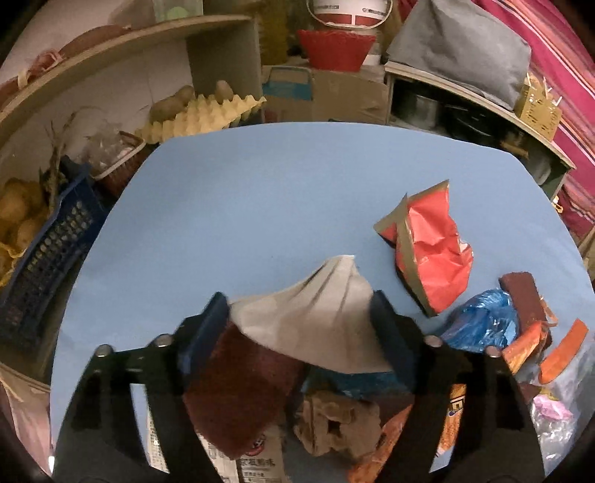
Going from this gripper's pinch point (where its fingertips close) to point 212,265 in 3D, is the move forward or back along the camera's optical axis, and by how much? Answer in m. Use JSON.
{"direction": "forward", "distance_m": 0.041}

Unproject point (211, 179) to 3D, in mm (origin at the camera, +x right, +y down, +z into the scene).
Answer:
(-95, -64, 238)

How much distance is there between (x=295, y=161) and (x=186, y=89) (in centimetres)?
56.4

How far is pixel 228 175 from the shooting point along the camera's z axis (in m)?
0.240

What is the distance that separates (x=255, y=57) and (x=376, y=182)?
52.7 centimetres

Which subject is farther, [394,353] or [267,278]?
[267,278]

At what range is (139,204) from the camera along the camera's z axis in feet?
0.737

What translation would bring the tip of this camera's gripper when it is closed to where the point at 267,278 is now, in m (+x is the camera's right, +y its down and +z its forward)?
(-0.021, -0.004, 0.033)

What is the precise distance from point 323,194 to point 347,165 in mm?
56

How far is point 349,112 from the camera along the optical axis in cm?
51.4

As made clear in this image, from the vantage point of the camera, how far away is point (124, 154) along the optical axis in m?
0.307

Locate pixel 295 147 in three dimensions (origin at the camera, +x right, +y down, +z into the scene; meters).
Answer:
(-0.002, -0.109, 0.266)

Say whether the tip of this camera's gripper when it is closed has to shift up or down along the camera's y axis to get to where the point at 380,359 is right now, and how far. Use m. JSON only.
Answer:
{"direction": "down", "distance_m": 0.021}

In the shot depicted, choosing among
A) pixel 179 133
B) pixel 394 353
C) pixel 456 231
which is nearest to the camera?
pixel 394 353

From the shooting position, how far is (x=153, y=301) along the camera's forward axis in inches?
5.97

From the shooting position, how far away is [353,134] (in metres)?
0.283

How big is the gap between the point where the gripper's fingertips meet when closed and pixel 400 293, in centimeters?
7.8

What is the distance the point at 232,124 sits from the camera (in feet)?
1.577

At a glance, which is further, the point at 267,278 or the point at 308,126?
the point at 308,126

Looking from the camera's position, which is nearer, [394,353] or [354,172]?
[394,353]

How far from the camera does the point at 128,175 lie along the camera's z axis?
0.325 meters

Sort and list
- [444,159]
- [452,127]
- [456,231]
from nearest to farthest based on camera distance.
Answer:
[456,231], [444,159], [452,127]

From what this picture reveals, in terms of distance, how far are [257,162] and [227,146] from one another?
0.065 m

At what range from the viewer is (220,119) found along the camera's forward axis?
470 mm

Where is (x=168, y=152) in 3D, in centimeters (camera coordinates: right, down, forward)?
(-19.3, -12.7, 29.0)

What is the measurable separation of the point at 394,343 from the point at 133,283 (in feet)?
0.656

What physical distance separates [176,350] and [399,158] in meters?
0.287
